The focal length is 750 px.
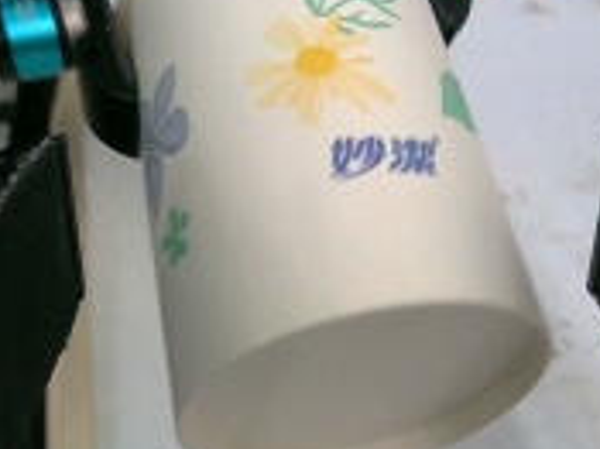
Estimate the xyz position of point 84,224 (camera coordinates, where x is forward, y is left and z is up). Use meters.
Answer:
(0.291, 0.085, 0.000)

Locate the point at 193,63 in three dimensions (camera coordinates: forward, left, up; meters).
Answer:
(0.110, 0.016, 0.024)

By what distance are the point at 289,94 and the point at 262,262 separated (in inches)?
0.98

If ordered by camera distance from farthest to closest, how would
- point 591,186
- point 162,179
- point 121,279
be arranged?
point 591,186
point 121,279
point 162,179

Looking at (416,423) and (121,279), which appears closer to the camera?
(416,423)

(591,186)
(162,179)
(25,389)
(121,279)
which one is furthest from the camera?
(591,186)

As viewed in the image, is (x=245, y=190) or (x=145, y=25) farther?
(x=145, y=25)

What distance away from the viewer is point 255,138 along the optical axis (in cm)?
9.9

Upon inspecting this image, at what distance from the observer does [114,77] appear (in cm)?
13.0

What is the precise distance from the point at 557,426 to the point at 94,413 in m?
0.138

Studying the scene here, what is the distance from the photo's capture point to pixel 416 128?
10.1 centimetres

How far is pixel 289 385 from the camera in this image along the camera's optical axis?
0.286 ft

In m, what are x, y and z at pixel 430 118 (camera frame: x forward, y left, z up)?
(0.103, -0.018, 0.015)

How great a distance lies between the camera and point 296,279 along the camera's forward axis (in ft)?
0.287

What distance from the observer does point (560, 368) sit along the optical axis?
9.16 inches

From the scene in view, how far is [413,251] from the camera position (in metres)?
0.089

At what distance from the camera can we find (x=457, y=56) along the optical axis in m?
0.371

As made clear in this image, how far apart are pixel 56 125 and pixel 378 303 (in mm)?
292

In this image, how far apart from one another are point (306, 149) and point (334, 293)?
0.021 meters

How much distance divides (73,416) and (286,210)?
16.1 centimetres

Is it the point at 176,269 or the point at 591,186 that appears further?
the point at 591,186

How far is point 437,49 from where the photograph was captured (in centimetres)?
11.5
